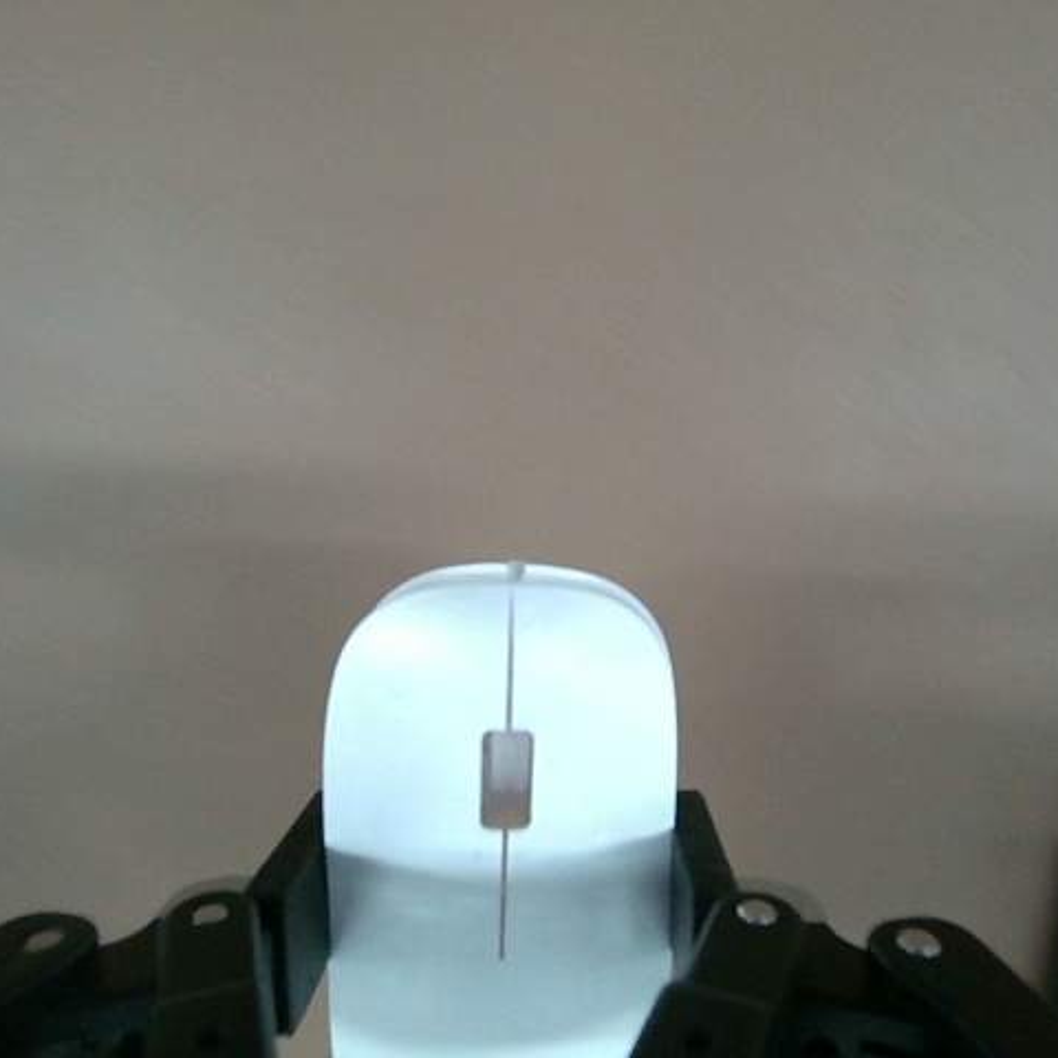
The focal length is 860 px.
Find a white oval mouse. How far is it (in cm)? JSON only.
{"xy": [501, 728], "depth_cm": 12.8}
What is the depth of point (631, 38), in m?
0.242
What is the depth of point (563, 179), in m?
0.247
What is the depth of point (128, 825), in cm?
27.6
